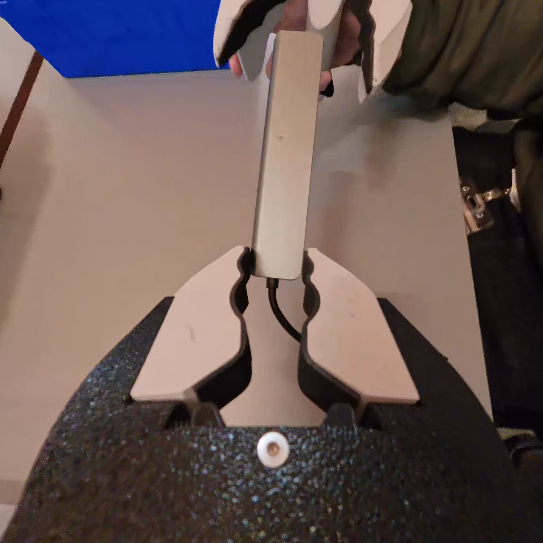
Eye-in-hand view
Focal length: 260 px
Query: What distance is there between the point at (501, 332) and the point at (487, 147), in millimeters? Say it as you would aloud.
Result: Two hundred thirty-seven millimetres
Query: the depth at the point at (264, 351), in millimeters? Say it as you would aloud.
Result: Two hundred sixty-one millimetres
Query: Report the depth value at the point at (497, 260). Use millimeters. Say it as you would aloud.
Result: Three hundred millimetres
Query: Based on this photo, what's the distance between the point at (430, 418) and the point at (208, 6), in millimeters? Say it as you would aloud.
Result: Four hundred nineteen millimetres
Query: The point at (230, 147) from the point at (497, 260), distance, in millimeters? Say it as you would aloud.
Result: Three hundred fifty-two millimetres
Query: I want to know how far the point at (430, 418) is from the camera. Use millimeters. Say it as you would aloud.
Result: Fifty-seven millimetres
Query: Find the depth of the point at (501, 332). Use millimeters. Say it as you would aloud.
Result: Two hundred eighty-eight millimetres
Query: How far is the point at (208, 6) from where the picture was taken, in millimeters? Say it as you would aloud.
Result: Two hundred ninety-three millimetres
